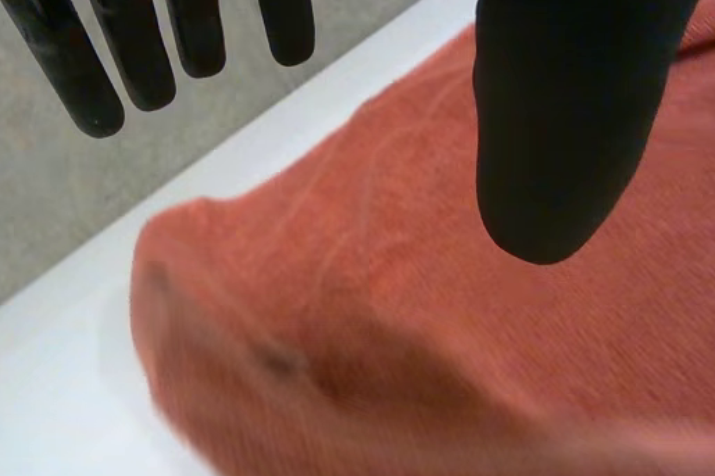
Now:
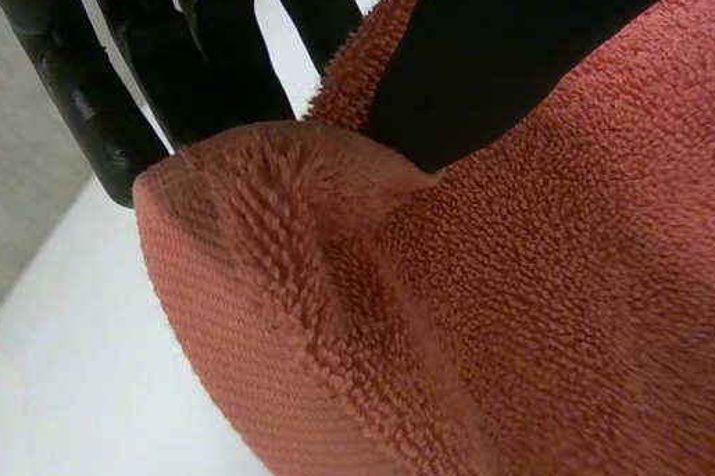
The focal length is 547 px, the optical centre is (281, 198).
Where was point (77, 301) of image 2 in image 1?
[19, 362]
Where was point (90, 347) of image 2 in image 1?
[10, 413]
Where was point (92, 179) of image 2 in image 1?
[83, 244]
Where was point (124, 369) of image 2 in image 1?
[28, 447]
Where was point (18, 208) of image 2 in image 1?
[6, 253]
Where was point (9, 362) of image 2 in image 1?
out of view
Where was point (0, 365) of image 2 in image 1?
out of view
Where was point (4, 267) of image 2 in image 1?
out of view
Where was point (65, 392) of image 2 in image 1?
out of view
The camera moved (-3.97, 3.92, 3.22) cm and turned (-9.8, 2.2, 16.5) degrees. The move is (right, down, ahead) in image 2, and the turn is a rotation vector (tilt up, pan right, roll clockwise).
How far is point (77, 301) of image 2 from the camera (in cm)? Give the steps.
Same point in image 1: (19, 362)
Lens distortion: small
Without the rotation = (19, 362) rotated by (9.8, -2.2, -16.5) degrees = (49, 335)
Disparity in y = 335 − 301 = 34 px
Pixels from centre = 335 − 198 = 137 px
Depth = (focal length × move down − pixels from centre × move ahead) ÷ disparity = (547 × 3.92 − 137 × 3.22) ÷ 34 = (2144.24 − 441.14) ÷ 34 = 1703.1 ÷ 34 = 50.1 cm
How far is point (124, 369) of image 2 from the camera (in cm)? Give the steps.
Same point in image 1: (28, 447)
Lens distortion: small
Without the rotation = (28, 447) rotated by (9.8, -2.2, -16.5) degrees = (85, 405)
Disparity in x = 85 − 124 = -39 px
Pixels from centre = 85 − 281 = -196 px
Depth = (focal length × move right − pixels from centre × move ahead) ÷ disparity = (547 × (-3.97) − (-196) × 3.22) ÷ (-39) = (-2171.59 − (-631.12)) ÷ (-39) = -1540.47 ÷ (-39) = 39.5 cm
